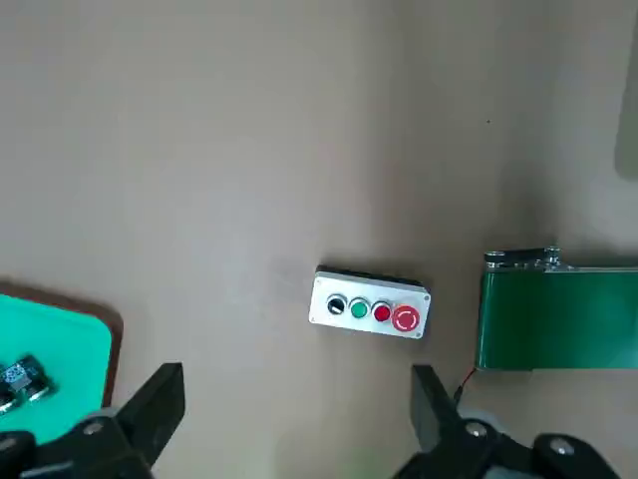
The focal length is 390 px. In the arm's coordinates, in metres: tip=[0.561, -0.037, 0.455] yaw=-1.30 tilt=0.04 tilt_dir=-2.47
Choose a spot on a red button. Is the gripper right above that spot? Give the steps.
Red button: at (406, 316)
Where the gripper would land: (315, 228)
Offset right in the image ~ 0.128 m
Offset up in the image ~ -0.113 m
Image right, in the arm's axes = (cos(yaw), sin(yaw)) = (cos(-1.30), sin(-1.30)) = (0.267, -0.964)
Image up, in the arm's axes = (-sin(yaw), cos(yaw)) = (0.964, 0.267)
Move = offset right * image right + offset up * image up = 0.128 * (0.267, -0.964) + (-0.113) * (0.964, 0.267) = (-0.075, -0.154) m
New position = tip + move = (0.561, -0.037) + (-0.075, -0.154) = (0.486, -0.191) m
Length of the move = sqrt((-0.075)**2 + (-0.154)**2) = 0.171 m
Lined up (within 0.02 m)? 0.171 >= 0.02, so no
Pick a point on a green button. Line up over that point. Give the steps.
Green button: at (360, 309)
Where the gripper would land: (315, 228)
Offset right in the image ~ 0.065 m
Offset up in the image ~ -0.107 m
Image right, in the arm's axes = (cos(yaw), sin(yaw)) = (cos(-1.30), sin(-1.30)) = (0.267, -0.964)
Image up, in the arm's axes = (-sin(yaw), cos(yaw)) = (0.964, 0.267)
Move = offset right * image right + offset up * image up = 0.065 * (0.267, -0.964) + (-0.107) * (0.964, 0.267) = (-0.086, -0.091) m
New position = tip + move = (0.561, -0.037) + (-0.086, -0.091) = (0.475, -0.128) m
Length of the move = sqrt((-0.086)**2 + (-0.091)**2) = 0.125 m
Lined up before the move (within 0.02 m)? 0.125 >= 0.02, so no
